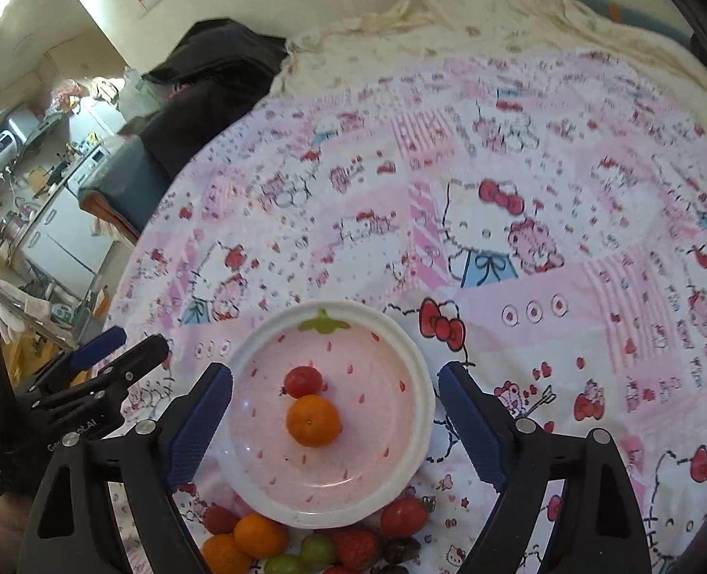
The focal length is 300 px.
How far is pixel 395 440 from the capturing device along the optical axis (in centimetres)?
20.4

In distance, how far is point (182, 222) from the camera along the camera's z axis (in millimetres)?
417

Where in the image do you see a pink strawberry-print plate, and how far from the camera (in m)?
(270, 491), 0.198 m

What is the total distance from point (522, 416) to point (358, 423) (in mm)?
131

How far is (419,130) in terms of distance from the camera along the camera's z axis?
1.246ft

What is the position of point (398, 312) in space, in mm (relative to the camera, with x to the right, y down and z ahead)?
(38, 22, 250)

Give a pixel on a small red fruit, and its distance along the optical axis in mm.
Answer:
[303, 383], 234 mm

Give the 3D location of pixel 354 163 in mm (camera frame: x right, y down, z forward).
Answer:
(4, -173, 394)

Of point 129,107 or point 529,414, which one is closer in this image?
point 529,414

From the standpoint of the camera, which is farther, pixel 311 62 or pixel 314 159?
pixel 311 62

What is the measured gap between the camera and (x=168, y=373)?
0.30 meters

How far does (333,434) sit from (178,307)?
10.32 inches

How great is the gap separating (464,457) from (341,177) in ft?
1.17

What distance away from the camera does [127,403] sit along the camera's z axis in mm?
295

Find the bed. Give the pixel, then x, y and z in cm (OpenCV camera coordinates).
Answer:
(564,168), at (24.5, -13.4, 25.9)

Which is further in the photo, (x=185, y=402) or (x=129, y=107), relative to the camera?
(x=129, y=107)

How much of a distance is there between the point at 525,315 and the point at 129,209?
24.26 inches

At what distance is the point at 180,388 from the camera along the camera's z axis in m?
0.29

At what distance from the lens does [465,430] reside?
86 millimetres

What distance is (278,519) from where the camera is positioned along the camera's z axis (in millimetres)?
171
